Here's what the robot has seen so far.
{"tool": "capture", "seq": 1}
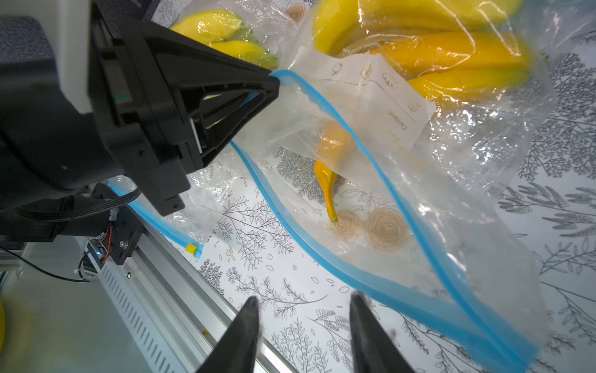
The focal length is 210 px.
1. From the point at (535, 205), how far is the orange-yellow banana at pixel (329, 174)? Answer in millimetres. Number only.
162
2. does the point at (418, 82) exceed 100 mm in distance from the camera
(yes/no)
Yes
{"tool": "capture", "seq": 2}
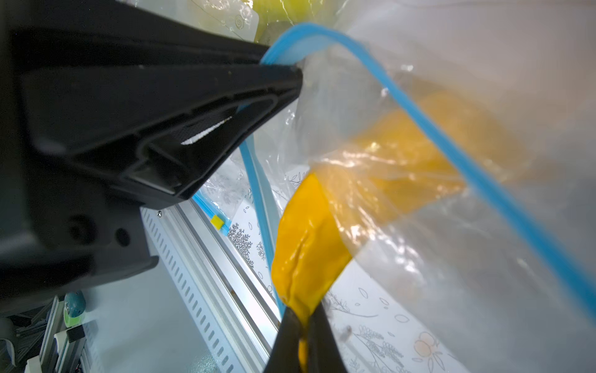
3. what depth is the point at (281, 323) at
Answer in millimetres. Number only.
73
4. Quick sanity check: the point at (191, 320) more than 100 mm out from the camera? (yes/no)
Yes
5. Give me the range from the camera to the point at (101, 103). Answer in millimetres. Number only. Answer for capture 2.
50
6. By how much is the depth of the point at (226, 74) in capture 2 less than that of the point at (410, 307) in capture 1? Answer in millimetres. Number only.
102
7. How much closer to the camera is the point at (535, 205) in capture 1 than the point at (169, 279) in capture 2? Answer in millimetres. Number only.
151
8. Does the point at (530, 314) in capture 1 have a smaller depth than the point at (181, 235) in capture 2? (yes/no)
Yes
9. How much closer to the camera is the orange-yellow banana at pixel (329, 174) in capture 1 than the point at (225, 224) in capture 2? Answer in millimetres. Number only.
41
